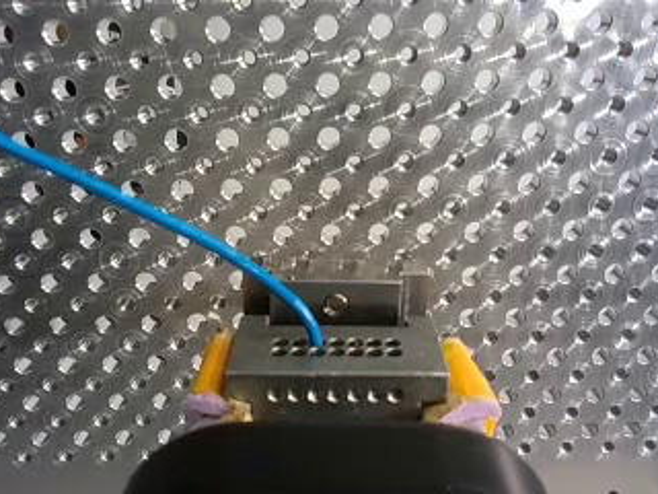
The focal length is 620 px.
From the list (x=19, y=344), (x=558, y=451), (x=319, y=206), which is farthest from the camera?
(x=558, y=451)

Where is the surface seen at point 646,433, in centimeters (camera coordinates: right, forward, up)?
(15.0, 29.2, -8.8)

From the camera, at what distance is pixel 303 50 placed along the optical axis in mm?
234

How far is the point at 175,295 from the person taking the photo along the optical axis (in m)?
0.267

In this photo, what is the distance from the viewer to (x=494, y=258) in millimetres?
262

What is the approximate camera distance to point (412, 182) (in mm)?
251

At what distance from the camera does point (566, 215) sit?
255mm

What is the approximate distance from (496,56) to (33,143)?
182 mm

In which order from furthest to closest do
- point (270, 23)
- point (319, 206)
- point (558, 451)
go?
point (558, 451) → point (319, 206) → point (270, 23)

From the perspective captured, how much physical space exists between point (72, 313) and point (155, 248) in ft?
0.162

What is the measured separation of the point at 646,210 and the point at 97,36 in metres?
0.225

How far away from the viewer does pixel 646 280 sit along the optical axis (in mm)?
265

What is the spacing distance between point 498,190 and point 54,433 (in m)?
0.231

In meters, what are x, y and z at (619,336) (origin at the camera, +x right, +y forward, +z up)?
(0.129, 0.274, -0.040)

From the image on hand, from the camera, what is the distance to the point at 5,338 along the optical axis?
0.274 meters

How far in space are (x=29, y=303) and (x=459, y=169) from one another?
191 millimetres

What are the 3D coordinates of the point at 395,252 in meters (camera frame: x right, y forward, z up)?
(0.028, 0.261, -0.002)

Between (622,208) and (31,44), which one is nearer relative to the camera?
(31,44)

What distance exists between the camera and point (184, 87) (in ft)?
0.781

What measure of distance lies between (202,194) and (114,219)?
0.039 metres

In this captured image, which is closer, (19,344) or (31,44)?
(31,44)

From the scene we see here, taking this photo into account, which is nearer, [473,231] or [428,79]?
[428,79]

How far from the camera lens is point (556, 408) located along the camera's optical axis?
287 millimetres
